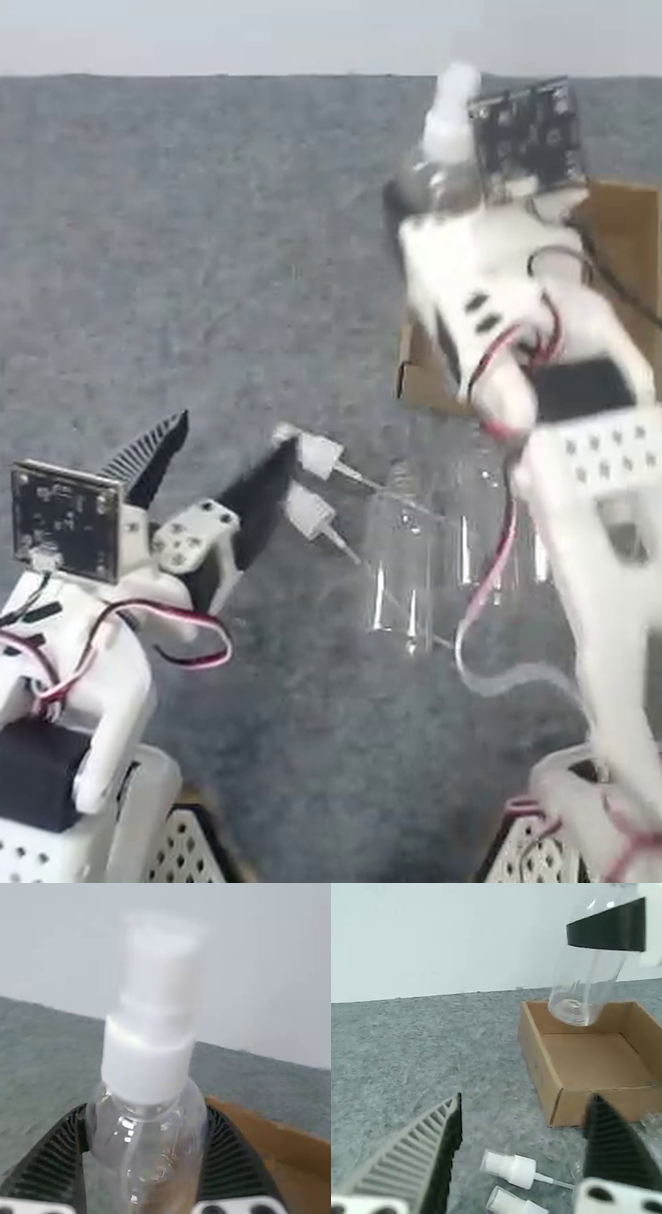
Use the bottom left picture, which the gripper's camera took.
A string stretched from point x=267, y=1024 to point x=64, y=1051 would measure 10.4 in.
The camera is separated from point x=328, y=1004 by 14.1 in.
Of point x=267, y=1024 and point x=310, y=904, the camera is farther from point x=267, y=1024.
